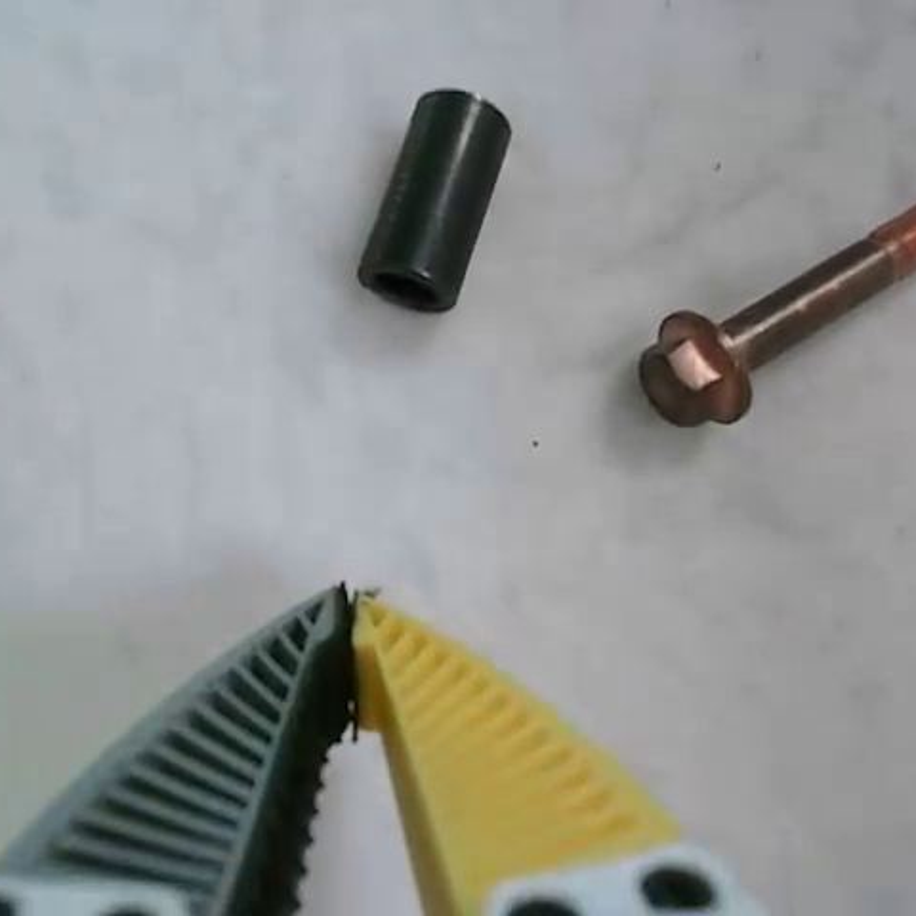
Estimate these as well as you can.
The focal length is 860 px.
### The length of the loose sleeve is what? In millimeters, please. Roughly is fine.
It's 37 mm long.

### What's the grasp width for the loose sleeve? In millimeters, please. Roughly is fine.
The loose sleeve: about 17 mm.

### Quick one: depth of the desk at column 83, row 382? In millimeters, please. Roughly is fine.
It's roughly 152 mm from the lens.

### Along the viewing direction, how far away is the loose sleeve? In millimeters, please. Roughly is fine.
The loose sleeve sits about 143 mm away.

### Calculate the distance from the desk to the loose sleeve at column 437, row 199. In millimeters, please. Roughly is fine.
Looks like 69 mm.

